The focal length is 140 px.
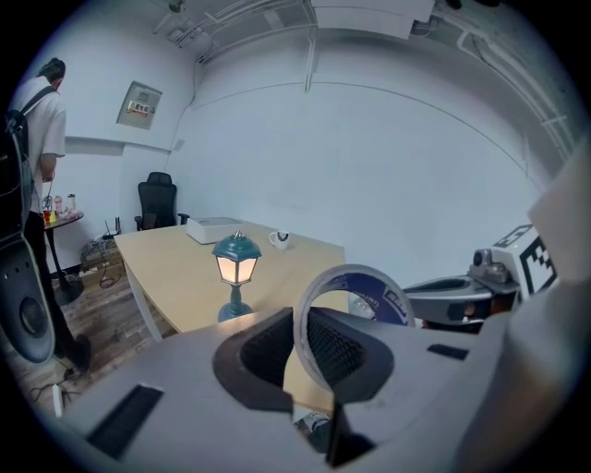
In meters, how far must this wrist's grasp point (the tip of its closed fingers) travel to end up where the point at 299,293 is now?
0.32

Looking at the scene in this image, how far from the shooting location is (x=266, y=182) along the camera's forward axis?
3.756ft

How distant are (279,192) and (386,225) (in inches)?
34.84

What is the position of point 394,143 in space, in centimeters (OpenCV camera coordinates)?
(72.8, -69.7, 79.6)

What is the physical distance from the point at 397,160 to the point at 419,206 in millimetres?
380

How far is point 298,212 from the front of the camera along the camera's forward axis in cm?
111.2

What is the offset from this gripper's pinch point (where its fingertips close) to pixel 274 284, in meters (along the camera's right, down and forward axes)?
(-0.079, 0.097, 0.317)

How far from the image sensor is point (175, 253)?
436mm

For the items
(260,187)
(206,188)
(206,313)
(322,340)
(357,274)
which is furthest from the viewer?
(206,188)

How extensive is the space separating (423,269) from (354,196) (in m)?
0.83

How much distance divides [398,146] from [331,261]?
995 millimetres

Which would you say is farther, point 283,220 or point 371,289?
point 283,220

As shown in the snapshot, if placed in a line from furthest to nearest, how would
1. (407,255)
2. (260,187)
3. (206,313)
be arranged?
(260,187) > (407,255) > (206,313)

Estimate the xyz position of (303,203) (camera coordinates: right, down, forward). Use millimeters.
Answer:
(51, -266, 1088)

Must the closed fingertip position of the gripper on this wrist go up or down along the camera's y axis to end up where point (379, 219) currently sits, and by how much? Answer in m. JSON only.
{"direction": "up", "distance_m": 0.184}

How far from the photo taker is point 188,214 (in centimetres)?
153.2

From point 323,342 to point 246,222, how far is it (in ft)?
4.16

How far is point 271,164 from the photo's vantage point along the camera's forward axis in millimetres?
1104

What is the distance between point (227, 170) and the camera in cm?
124.1

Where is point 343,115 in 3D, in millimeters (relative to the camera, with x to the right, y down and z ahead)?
(369, -960, 856)

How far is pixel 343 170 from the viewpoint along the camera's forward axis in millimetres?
953

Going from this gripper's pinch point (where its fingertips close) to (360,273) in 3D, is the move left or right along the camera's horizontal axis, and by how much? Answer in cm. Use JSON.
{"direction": "right", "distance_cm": 4.6}

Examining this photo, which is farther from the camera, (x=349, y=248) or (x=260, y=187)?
(x=260, y=187)

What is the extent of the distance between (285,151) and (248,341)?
1250 millimetres

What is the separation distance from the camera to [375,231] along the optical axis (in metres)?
0.96

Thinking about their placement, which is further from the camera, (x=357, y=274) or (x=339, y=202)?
(x=339, y=202)

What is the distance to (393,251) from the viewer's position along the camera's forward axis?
943mm
